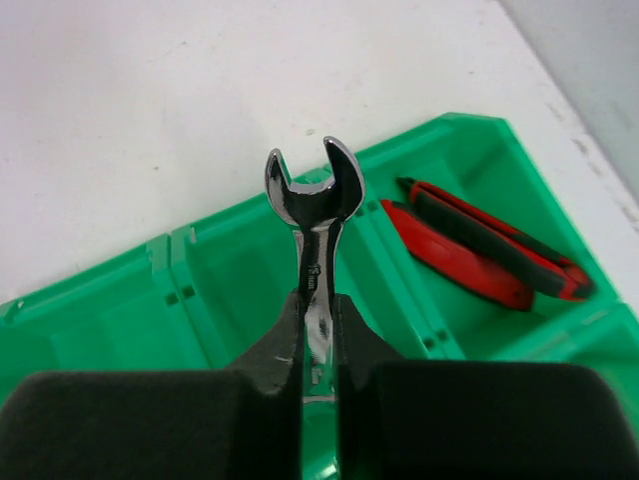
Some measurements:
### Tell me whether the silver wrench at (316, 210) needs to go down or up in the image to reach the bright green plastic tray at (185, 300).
down

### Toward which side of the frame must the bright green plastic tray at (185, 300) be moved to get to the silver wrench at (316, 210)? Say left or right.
right

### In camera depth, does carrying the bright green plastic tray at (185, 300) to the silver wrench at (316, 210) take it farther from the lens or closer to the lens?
closer

